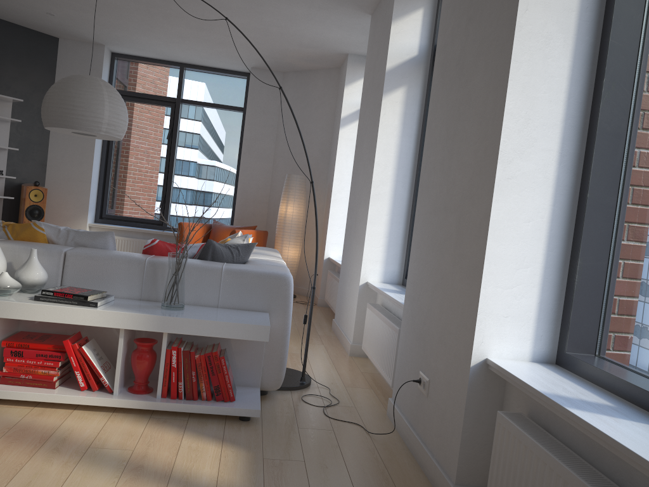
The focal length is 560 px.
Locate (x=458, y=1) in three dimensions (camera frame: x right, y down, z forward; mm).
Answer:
(661, -1193, 2773)

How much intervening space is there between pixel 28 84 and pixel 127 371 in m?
5.78

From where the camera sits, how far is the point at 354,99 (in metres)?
6.62

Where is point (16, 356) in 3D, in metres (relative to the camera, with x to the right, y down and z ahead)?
(-1.48, 0.54, 2.70)

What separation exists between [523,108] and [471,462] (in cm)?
136

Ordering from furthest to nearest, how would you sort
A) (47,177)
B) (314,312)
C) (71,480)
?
(47,177), (314,312), (71,480)

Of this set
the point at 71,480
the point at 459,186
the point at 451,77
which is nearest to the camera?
the point at 71,480

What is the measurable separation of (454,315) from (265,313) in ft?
3.71

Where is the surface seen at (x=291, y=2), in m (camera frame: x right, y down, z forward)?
(-0.31, -2.23, 5.20)

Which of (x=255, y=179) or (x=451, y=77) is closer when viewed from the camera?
(x=451, y=77)

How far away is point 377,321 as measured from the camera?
12.7 ft

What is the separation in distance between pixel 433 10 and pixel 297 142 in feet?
11.5

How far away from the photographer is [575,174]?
214 cm

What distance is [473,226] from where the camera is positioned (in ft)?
7.42

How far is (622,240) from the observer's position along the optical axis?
6.75ft

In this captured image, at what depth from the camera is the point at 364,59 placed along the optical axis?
661 centimetres

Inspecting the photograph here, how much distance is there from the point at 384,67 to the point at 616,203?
8.80ft

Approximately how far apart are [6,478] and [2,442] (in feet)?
1.03

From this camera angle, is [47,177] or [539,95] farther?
[47,177]

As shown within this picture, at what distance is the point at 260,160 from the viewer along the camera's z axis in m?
7.86

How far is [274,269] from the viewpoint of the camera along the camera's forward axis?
322cm

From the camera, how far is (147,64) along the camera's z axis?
8051mm
